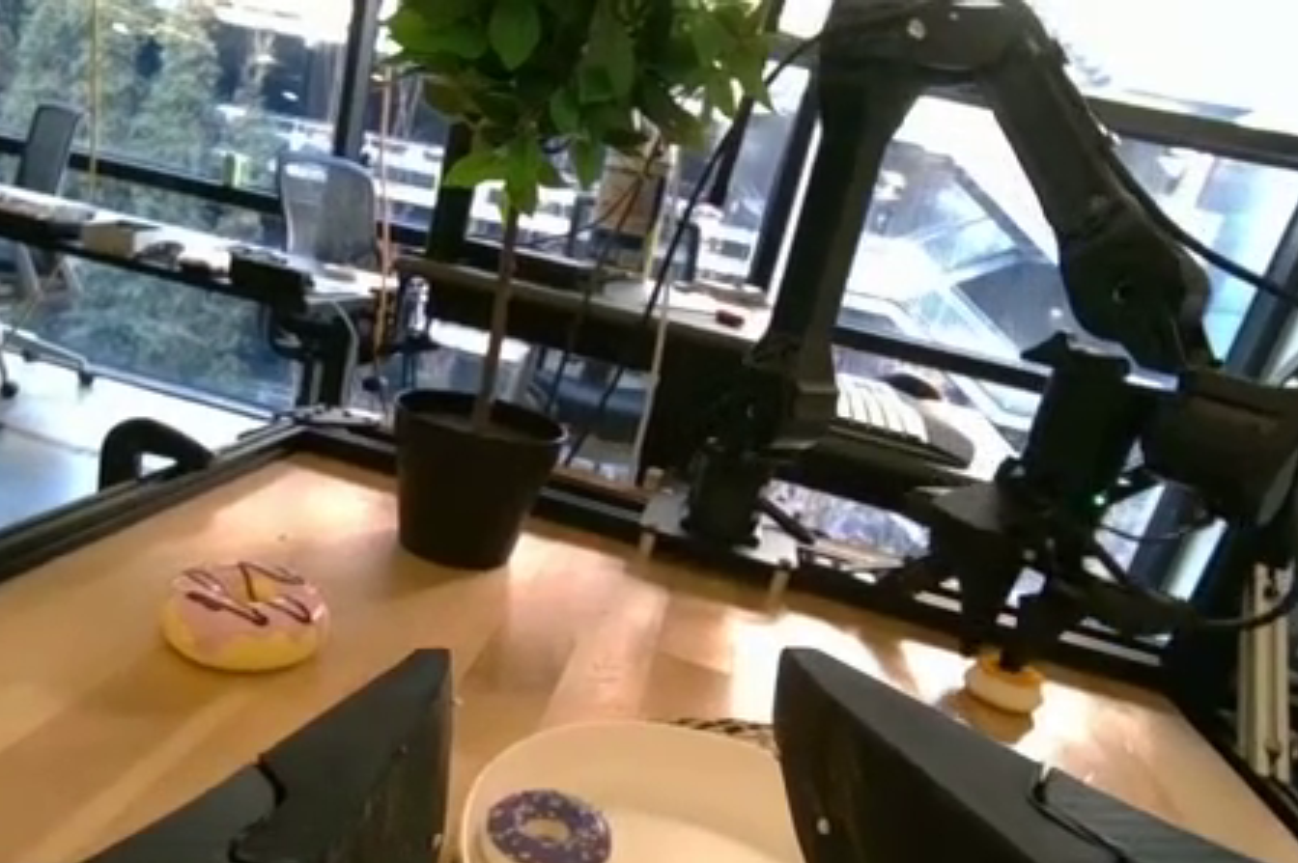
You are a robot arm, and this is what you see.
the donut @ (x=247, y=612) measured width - 7.4 centimetres.
